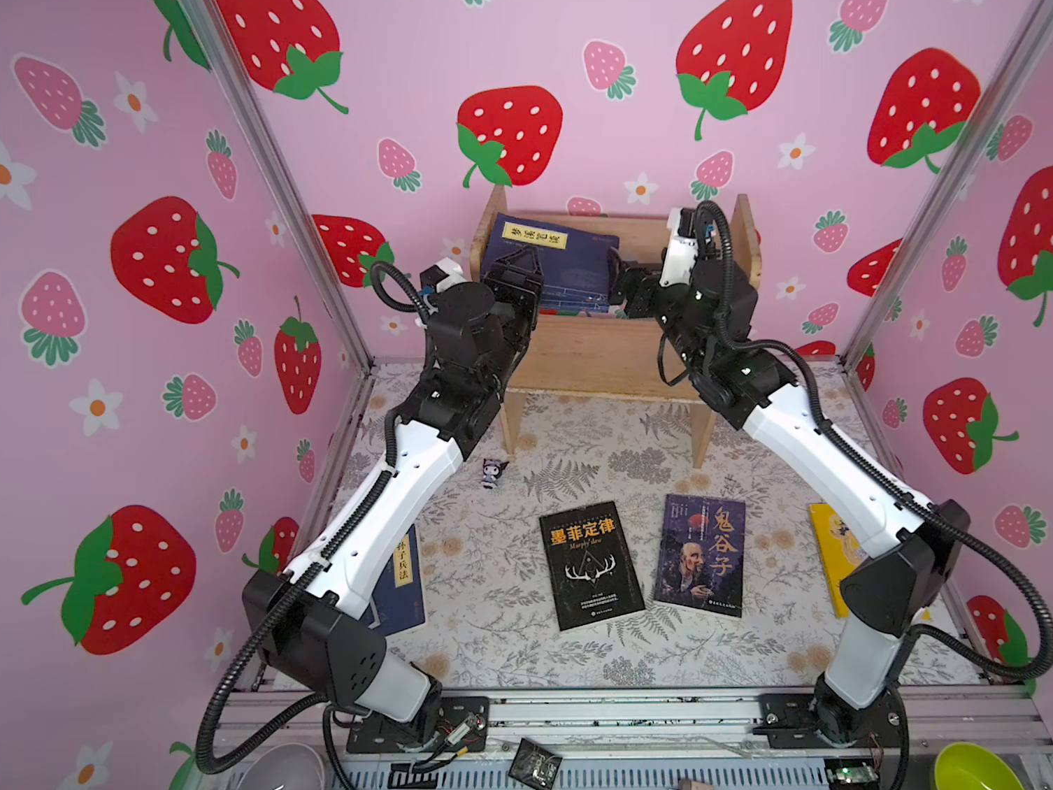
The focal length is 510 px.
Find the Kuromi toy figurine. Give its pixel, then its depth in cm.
(491, 469), 101.1 cm
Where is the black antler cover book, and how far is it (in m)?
(593, 579), 0.884 m
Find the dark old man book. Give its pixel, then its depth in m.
(701, 555), 0.912 m
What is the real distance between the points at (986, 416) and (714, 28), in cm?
76.2
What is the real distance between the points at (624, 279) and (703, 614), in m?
0.573
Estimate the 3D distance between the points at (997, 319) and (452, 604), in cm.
102.3
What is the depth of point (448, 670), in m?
0.810
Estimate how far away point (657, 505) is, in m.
0.994
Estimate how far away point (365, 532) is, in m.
0.449
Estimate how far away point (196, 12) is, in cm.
71.9
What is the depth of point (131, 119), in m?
0.637
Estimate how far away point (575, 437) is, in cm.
109.8
